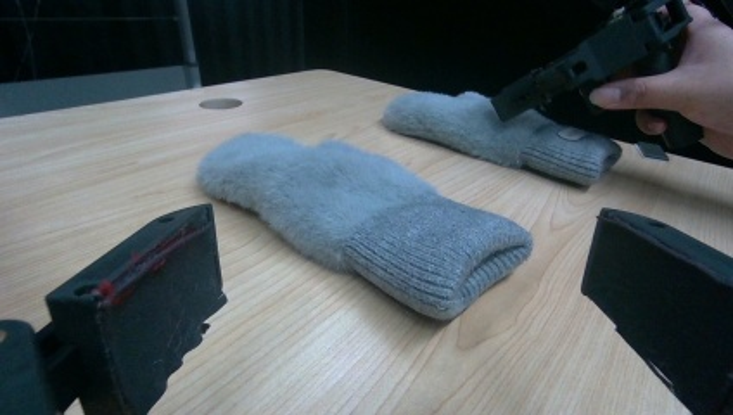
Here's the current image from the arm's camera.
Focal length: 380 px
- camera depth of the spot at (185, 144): 34.0 centimeters.
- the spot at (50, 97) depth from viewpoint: 114.2 centimeters.
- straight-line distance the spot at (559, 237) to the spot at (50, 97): 145.9 centimeters.
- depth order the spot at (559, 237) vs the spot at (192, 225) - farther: The spot at (559, 237).
